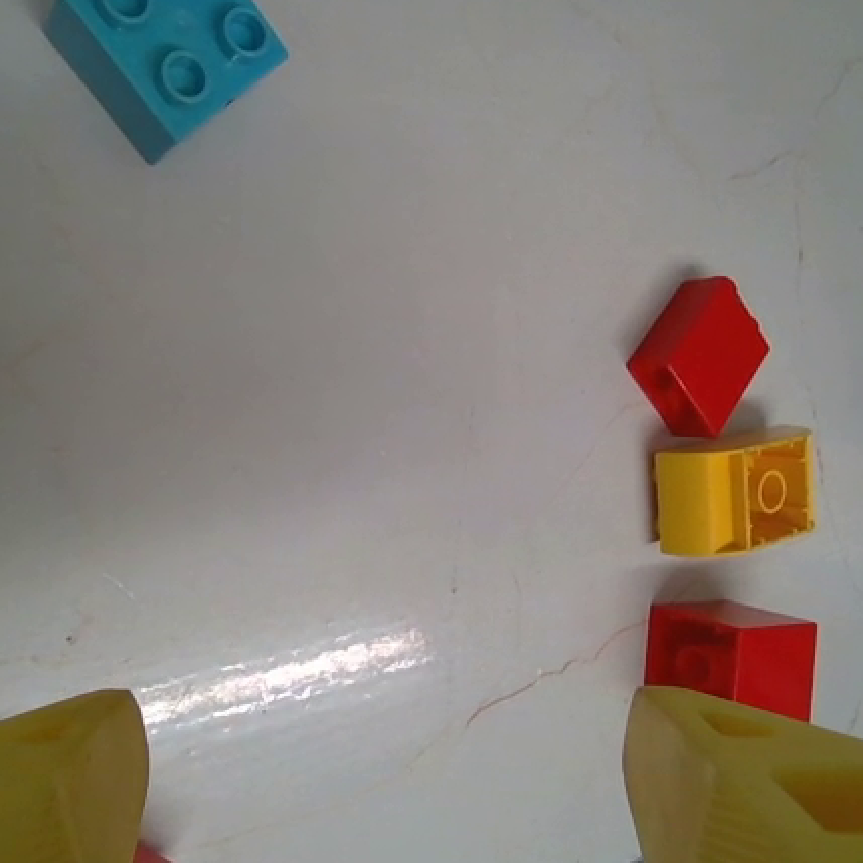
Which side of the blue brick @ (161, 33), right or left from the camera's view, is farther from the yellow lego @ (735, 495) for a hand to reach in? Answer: Left
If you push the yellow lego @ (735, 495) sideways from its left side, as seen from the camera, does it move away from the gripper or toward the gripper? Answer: Away from the gripper
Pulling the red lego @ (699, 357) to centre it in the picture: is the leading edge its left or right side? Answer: Left
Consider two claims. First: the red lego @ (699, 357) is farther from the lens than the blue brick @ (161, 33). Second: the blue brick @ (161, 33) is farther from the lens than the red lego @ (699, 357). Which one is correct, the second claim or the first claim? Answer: The first claim
